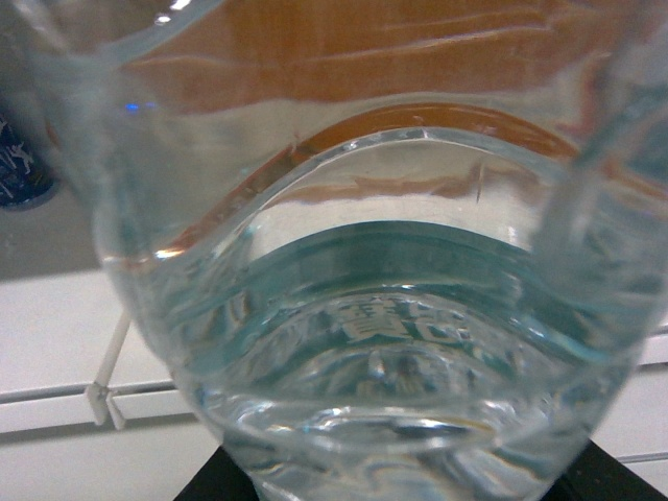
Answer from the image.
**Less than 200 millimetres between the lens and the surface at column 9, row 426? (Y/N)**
N

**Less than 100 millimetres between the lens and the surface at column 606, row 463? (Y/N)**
Y

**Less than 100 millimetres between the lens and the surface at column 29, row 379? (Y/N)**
N

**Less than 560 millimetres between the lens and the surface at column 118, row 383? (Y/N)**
Y

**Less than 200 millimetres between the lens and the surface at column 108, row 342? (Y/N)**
N

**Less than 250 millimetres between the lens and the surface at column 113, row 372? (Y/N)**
N

